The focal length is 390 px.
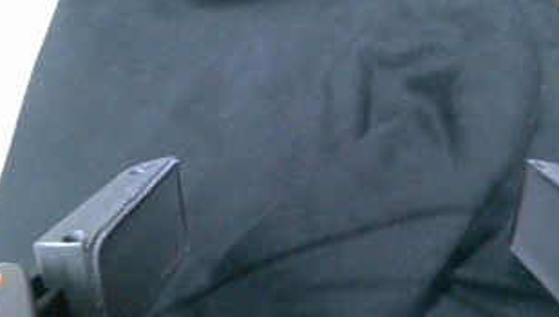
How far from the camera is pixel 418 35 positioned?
17.2 centimetres

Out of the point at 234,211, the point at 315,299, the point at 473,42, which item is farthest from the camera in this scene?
the point at 473,42

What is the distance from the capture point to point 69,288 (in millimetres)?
68

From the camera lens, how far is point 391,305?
4.23 inches

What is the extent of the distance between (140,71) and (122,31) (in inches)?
0.96

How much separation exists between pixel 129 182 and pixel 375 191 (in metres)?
0.082

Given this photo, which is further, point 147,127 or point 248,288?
point 147,127

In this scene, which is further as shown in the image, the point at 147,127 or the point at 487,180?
the point at 147,127

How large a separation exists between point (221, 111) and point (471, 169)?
0.327 feet

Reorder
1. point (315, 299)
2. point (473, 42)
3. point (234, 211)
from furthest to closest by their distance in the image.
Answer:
point (473, 42), point (234, 211), point (315, 299)

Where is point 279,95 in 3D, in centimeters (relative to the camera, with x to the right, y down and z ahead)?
(0.0, -2.7, 16.6)

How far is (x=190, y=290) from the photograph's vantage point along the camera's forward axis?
121 millimetres

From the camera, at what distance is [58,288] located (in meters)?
0.068

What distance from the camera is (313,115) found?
16.1 cm

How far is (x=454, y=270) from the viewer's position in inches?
4.58

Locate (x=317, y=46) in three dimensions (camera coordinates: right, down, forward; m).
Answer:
(0.017, -0.051, 0.176)

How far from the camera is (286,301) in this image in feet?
0.382

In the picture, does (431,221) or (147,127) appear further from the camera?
(147,127)

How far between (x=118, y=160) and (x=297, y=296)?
0.089 meters

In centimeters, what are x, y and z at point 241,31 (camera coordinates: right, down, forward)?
(-1.7, -5.9, 18.4)

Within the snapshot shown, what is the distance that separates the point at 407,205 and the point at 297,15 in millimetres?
106

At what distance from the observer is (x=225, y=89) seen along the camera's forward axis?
17.1 centimetres

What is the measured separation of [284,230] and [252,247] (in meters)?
0.012
